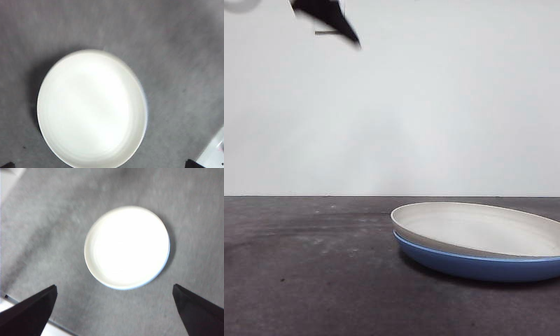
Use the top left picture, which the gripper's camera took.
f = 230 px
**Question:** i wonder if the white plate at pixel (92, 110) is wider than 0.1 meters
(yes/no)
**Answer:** Yes.

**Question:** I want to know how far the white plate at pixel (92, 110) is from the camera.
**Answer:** Roughly 0.407 meters.

